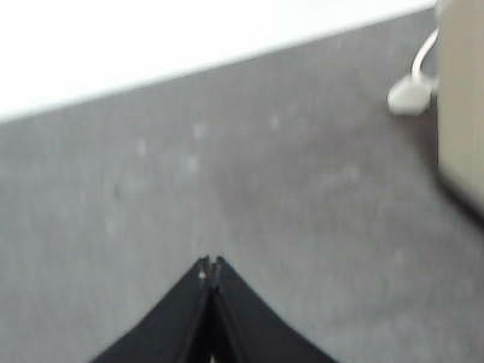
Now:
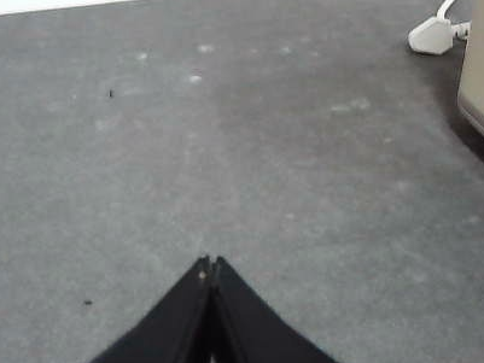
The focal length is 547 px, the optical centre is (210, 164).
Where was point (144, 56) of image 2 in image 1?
[143, 145]
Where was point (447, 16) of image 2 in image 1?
[422, 69]
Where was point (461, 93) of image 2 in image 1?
[441, 152]
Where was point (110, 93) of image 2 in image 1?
[115, 190]
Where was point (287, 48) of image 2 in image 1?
[276, 121]
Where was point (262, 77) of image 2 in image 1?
[256, 155]
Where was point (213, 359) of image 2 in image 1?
on the gripper
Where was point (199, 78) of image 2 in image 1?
[197, 163]
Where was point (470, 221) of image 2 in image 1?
[465, 287]
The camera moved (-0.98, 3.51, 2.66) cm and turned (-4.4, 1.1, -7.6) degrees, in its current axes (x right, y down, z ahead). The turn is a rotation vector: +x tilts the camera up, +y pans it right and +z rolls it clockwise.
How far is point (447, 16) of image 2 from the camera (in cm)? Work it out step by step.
Match in image 1: (422, 69)
Lens distortion: small
With the camera's turn undone = (422, 69) rotated by (4.4, -1.1, 7.6) degrees = (427, 55)
Shift in y = 55 − 16 = 39 px
Pixels from centre = 55 − 164 = -109 px
Depth = (focal length × move down − pixels from centre × move ahead) ÷ shift = (547 × 3.51 − (-109) × 2.66) ÷ 39 = (1919.97 − (-289.94)) ÷ 39 = 2209.91 ÷ 39 = 56.7 cm
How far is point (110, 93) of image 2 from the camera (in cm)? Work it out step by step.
Match in image 1: (115, 190)
Lens distortion: small
With the camera's turn undone = (115, 190) rotated by (4.4, -1.1, 7.6) degrees = (104, 135)
Shift in y = 135 − 93 = 42 px
Pixels from centre = 135 − 164 = -29 px
Depth = (focal length × move down − pixels from centre × move ahead) ÷ shift = (547 × 3.51 − (-29) × 2.66) ÷ 42 = (1919.97 − (-77.14)) ÷ 42 = 1997.11 ÷ 42 = 47.6 cm
